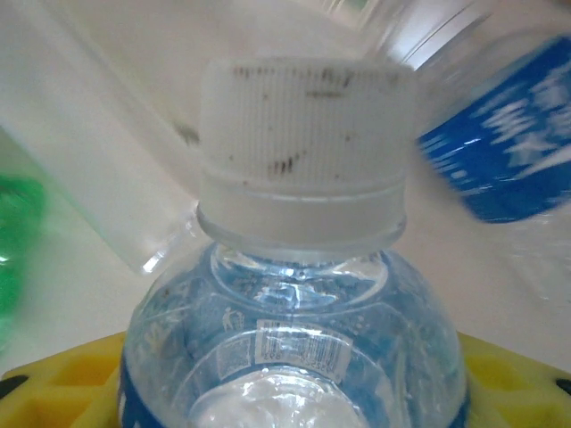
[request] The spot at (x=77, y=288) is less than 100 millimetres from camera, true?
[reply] No
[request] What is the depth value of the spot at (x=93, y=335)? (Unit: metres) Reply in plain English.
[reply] Measured from the camera, the spot at (x=93, y=335) is 0.220 metres away.
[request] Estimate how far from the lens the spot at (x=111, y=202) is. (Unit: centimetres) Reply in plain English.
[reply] Measured from the camera, the spot at (x=111, y=202) is 20.5 centimetres away.
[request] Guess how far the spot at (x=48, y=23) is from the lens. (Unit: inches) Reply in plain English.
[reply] The spot at (x=48, y=23) sits 7.7 inches from the camera.
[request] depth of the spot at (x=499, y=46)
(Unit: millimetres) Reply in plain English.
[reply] The spot at (x=499, y=46) sits 166 millimetres from the camera.
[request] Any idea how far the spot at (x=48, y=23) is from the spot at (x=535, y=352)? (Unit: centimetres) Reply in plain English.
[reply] Measured in 3D, the distance from the spot at (x=48, y=23) to the spot at (x=535, y=352) is 32.1 centimetres.
